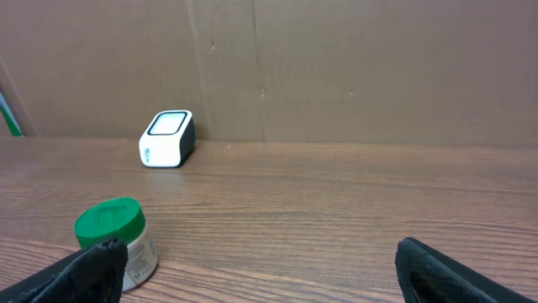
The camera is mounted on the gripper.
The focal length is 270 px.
**What's the actual width across the white barcode scanner?
1: 19.7 cm 2: 11.1 cm**
2

**How far is it from the green-lidded jar at [114, 218] over to the white barcode scanner at [166, 140]?
1: 28.1 cm 2: 17.9 cm**
1

**Out of the white barcode scanner and the green-lidded jar at [114, 218], which is closer in?
1: the green-lidded jar 2: the white barcode scanner**
1

